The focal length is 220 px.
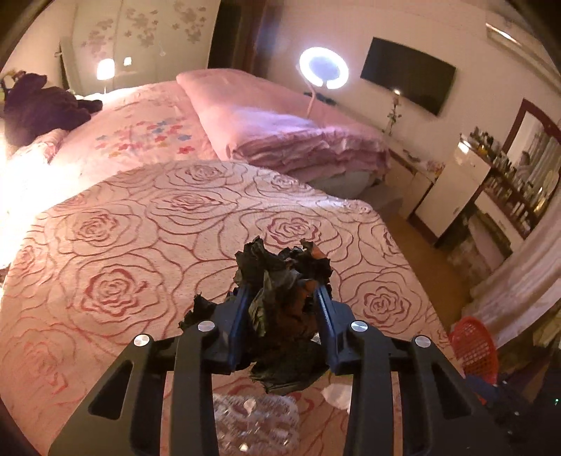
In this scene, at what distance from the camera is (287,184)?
38.4 centimetres

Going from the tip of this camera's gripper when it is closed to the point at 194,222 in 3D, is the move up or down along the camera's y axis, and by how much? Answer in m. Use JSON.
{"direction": "up", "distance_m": 0.049}

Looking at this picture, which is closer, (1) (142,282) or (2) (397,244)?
(1) (142,282)

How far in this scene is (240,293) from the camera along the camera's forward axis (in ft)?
0.326

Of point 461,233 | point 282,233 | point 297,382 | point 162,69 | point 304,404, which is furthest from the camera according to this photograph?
point 162,69

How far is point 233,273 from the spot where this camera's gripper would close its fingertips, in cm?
10.0

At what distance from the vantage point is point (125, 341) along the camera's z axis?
13.7 centimetres

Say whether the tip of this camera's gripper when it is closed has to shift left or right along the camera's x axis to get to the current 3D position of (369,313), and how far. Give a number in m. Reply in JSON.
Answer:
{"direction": "right", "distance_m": 0.103}

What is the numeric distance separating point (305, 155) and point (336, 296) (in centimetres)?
53.9

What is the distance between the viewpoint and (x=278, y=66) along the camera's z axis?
105.90 inches

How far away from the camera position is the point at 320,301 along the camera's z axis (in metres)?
0.094

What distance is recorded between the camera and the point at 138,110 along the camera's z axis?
0.853 metres

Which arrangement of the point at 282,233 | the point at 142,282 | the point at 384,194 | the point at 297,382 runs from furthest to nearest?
1. the point at 384,194
2. the point at 282,233
3. the point at 142,282
4. the point at 297,382

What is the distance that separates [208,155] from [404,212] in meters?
1.465

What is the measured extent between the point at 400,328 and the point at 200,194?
0.326 meters

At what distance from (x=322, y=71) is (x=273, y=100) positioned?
264mm

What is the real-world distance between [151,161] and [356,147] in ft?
2.412

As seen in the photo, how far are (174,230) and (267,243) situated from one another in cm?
11.3

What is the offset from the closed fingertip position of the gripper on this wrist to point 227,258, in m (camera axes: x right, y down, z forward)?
(-0.058, -0.008, 0.098)

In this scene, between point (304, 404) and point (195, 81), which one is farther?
point (195, 81)

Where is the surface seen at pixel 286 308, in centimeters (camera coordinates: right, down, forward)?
(0.3, 3.6, 10.0)

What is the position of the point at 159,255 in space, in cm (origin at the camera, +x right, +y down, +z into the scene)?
(-13.1, 2.4, 20.7)

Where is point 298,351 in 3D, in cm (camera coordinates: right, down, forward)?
(0.9, 6.0, 9.8)

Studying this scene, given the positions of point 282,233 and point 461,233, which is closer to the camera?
point 282,233

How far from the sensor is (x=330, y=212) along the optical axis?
332 millimetres

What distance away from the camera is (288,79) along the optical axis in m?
2.622

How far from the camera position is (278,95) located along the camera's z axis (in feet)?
3.136
